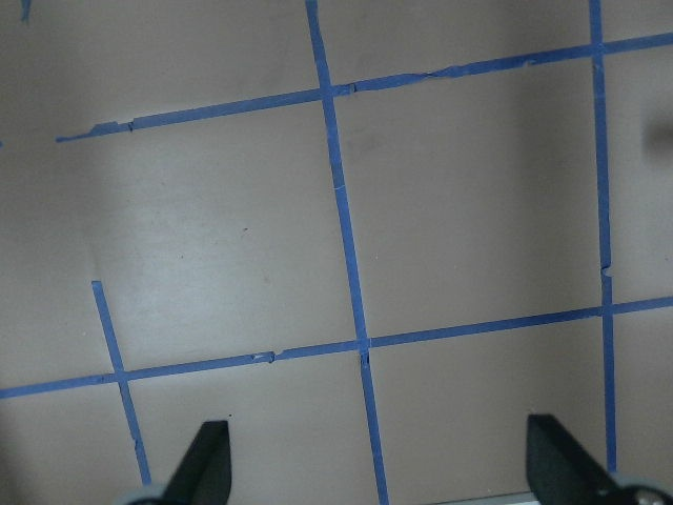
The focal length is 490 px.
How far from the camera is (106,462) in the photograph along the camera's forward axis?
51.4 centimetres

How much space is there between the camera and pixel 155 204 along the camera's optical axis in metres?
0.455

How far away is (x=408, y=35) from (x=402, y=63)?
24mm

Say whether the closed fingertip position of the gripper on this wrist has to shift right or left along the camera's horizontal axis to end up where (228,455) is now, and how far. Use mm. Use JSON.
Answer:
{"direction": "left", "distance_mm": 45}

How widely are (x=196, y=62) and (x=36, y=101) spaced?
150 mm

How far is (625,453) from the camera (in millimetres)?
505

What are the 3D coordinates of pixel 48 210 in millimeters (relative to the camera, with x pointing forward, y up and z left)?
(457, 39, 272)

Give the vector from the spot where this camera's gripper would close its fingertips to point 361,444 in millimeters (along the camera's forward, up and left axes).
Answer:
(346, -141, -12)

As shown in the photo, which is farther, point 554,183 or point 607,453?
point 607,453

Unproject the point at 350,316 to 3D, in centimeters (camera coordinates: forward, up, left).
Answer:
(47.7, -6.2, -1.2)

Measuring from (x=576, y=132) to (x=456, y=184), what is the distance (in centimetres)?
11.5

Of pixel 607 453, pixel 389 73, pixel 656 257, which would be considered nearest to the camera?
pixel 389 73

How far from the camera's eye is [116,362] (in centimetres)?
48.9

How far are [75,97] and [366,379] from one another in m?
0.378

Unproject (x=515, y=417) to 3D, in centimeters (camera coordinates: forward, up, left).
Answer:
(49.7, -16.8, -18.0)

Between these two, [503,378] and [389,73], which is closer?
[389,73]

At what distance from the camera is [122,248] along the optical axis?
464mm

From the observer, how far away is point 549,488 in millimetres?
129

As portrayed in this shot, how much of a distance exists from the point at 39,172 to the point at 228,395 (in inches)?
10.93

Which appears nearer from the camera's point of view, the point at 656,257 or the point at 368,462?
the point at 656,257

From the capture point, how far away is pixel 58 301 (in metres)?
0.476

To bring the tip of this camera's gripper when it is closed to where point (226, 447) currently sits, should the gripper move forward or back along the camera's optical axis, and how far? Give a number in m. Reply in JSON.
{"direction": "back", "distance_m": 0.018}

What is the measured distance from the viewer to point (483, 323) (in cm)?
47.7

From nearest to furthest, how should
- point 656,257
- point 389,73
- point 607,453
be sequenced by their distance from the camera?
point 389,73, point 656,257, point 607,453

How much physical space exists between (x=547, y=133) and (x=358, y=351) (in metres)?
0.269

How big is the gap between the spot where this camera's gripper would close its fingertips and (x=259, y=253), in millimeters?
321

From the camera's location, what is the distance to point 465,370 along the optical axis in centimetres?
48.7
